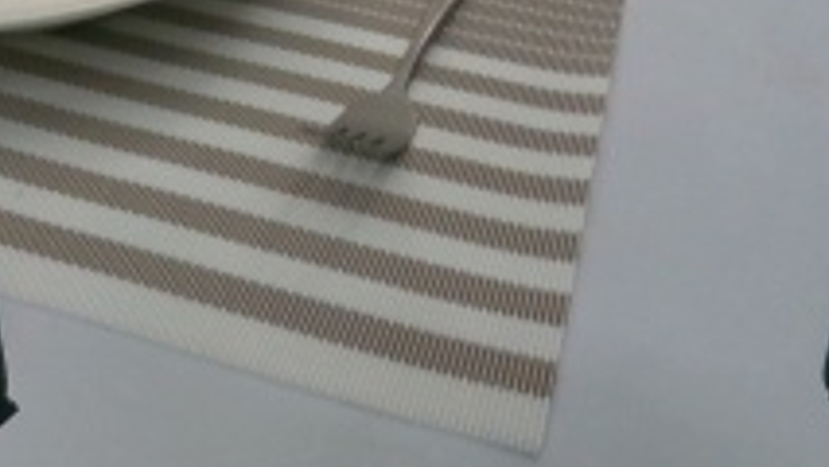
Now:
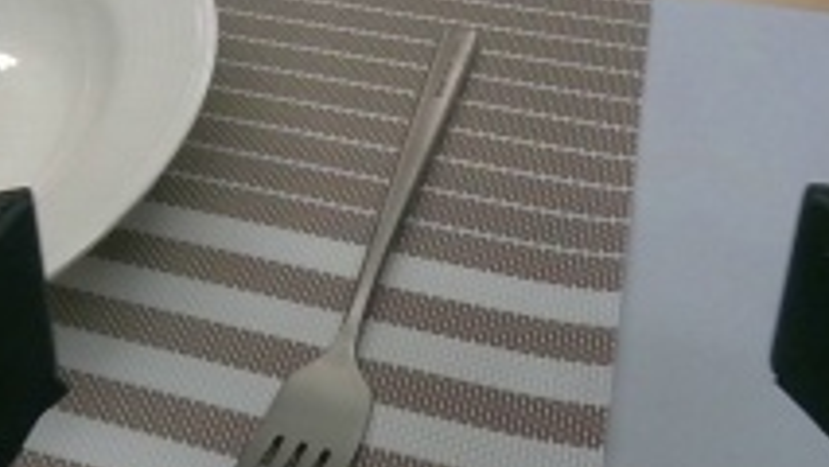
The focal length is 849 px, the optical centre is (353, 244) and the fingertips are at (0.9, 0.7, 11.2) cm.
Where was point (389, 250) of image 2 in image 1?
[429, 43]
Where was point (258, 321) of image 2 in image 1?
[327, 74]
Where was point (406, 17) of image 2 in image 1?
out of view
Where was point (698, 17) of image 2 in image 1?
out of view
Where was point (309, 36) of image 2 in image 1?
out of view
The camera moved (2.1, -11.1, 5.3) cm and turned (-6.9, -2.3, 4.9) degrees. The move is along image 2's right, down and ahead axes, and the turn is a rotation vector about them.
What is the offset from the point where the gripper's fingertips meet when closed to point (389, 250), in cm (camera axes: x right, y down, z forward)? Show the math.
Same point in image 1: (429, 43)
Lens distortion: small
Without the rotation = (429, 43) rotated by (6.9, 2.3, -4.9) degrees = (444, -77)
Disparity in y = -77 - 250 = -327 px
Pixels from centre = -77 - 244 = -321 px
Depth = (focal length * move down - pixels from centre * move ahead) / disparity = (849 * (-11.1) - (-321) * 5.3) / (-327) = (-9423.9 - (-1701.3)) / (-327) = -7722.6 / (-327) = 23.6 cm
Right of the camera = (x - centre x) * depth / focal length = (389 - 353) * 23.6 / 849 = 1.0 cm
Down from the camera = (y - centre y) * depth / focal length = (250 - 244) * 23.6 / 849 = 0.2 cm
From the fingertips = (right, down, depth) - fingertips = (1.0, 0.2, 23.6) - (0.9, 0.7, 11.2) = (0.1, -0.5, 12.4) cm
Between the fingers? no
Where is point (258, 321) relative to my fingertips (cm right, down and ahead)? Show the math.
Same point in image 1: (327, 74)
Lens distortion: small
Without the rotation = (327, 74) rotated by (6.9, 2.3, -4.9) degrees = (341, -34)
Disparity in y = -34 - 321 = -355 px
Pixels from centre = -34 - 244 = -278 px
Depth = (focal length * move down - pixels from centre * move ahead) / disparity = (849 * (-11.1) - (-278) * 5.3) / (-355) = (-9423.9 - (-1473.4)) / (-355) = -7950.5 / (-355) = 22.4 cm
Right of the camera = (x - centre x) * depth / focal length = (258 - 353) * 22.4 / 849 = -2.5 cm
Down from the camera = (y - centre y) * depth / focal length = (321 - 244) * 22.4 / 849 = 2.0 cm
From the fingertips = (right, down, depth) - fingertips = (-2.5, 2.0, 22.4) - (0.9, 0.7, 11.2) = (-3.4, 1.3, 11.2) cm
Between the fingers? no
